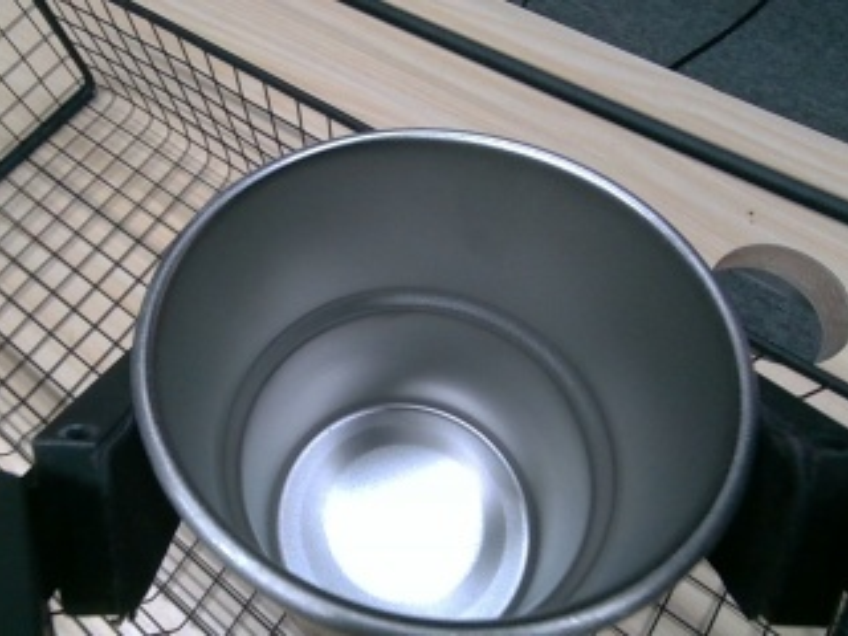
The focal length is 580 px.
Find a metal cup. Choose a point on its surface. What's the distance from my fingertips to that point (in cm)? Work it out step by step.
Where the fingertips would meet: pixel (407, 362), depth ≈ 11.2 cm
Metal cup: pixel (438, 398), depth ≈ 12.3 cm
Forward = object depth − fingertip depth = 12.3 − 11.2 = 1.1 cm
Right of the fingertips ≈ 0.8 cm
Down from the fingertips ≈ 0.9 cm
Distance = √(forward² + right² + down²) = √(1.1² + 0.8² + 0.9²) = 1.6 cm
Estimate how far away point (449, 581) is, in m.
0.10
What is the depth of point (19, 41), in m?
0.30
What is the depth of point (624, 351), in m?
0.09
